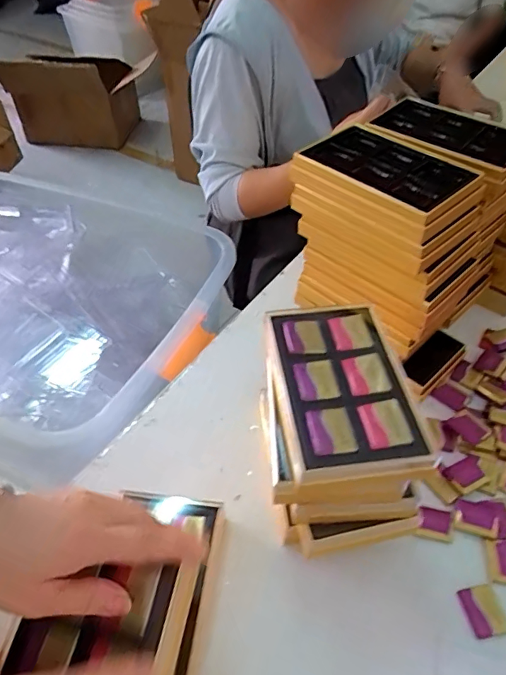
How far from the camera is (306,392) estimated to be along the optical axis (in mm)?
394

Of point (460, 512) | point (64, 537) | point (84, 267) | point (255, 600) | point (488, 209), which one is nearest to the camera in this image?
point (64, 537)

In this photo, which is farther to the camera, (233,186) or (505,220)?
(233,186)

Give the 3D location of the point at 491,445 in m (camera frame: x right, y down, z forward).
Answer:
(0.267, 0.120, 0.538)

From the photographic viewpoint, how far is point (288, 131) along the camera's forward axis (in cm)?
102.8

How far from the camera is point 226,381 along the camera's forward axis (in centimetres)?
62.9

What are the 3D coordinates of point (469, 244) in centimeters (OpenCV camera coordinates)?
(23.3, -10.0, 51.7)

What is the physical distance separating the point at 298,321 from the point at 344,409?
10.1 cm

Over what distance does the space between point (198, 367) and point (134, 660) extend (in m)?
0.391

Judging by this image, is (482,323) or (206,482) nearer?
(206,482)

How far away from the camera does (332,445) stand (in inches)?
14.06

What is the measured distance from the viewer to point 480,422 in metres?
0.559

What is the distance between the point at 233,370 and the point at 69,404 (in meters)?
0.389

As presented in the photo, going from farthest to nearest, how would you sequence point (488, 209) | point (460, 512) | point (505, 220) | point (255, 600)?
point (505, 220), point (488, 209), point (460, 512), point (255, 600)

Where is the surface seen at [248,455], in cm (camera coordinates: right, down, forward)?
(-0.5, 13.3, 54.2)

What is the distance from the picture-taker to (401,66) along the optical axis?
1.193 meters

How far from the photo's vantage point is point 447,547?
46.8 centimetres

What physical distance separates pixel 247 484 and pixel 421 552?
184 millimetres

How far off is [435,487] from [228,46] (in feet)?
2.435

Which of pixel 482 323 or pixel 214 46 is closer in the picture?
pixel 482 323

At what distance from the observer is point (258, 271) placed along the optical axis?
1039mm

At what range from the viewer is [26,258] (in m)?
0.992

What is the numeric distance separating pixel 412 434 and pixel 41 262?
0.867 m
